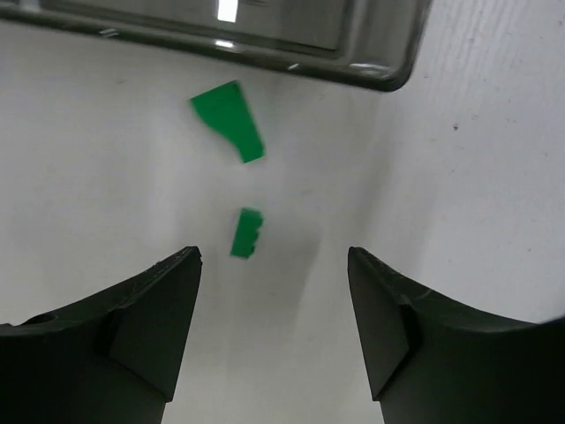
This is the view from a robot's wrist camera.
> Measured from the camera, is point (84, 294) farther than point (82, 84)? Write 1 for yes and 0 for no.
1
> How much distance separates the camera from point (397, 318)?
8.1 centimetres.
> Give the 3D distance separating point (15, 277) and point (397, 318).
19.8 centimetres.
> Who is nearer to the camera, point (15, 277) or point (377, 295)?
Point (377, 295).
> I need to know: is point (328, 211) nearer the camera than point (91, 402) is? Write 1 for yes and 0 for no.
0
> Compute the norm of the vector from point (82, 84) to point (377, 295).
14.5 centimetres.
